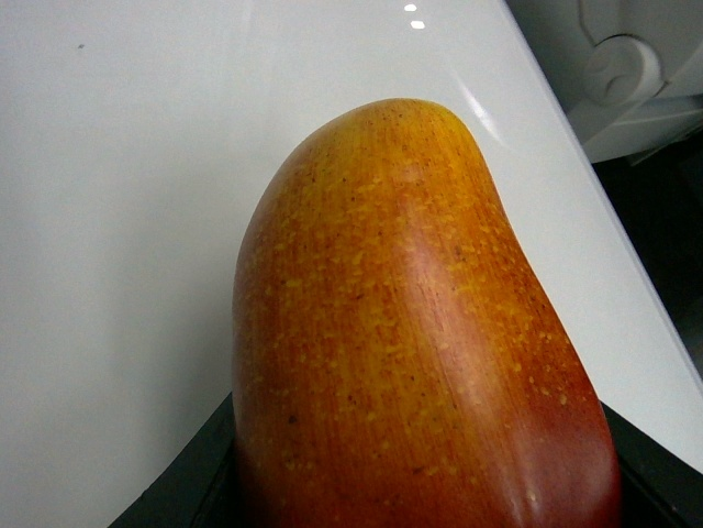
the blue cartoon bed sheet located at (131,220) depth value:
blue cartoon bed sheet not visible
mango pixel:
(406,329)
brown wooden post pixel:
not in the image
